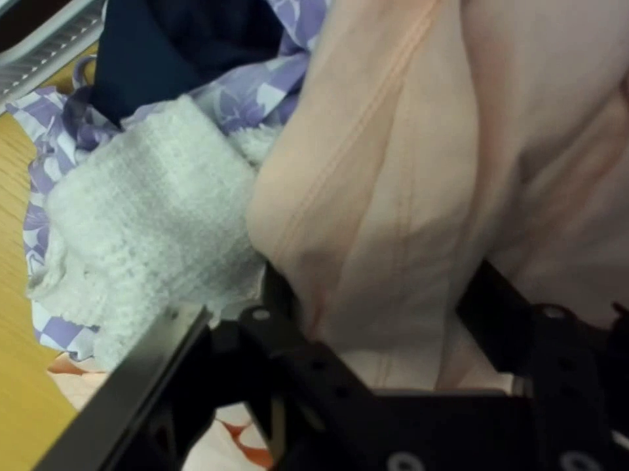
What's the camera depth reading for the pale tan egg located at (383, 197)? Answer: I can't answer that: there isn't a pale tan egg in the photo.
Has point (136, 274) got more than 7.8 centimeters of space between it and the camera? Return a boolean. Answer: true
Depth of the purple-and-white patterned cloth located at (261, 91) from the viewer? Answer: About 15.2 centimeters from the camera.
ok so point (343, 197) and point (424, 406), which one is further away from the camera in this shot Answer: Probably point (343, 197).
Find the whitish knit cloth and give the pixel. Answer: (149, 216)
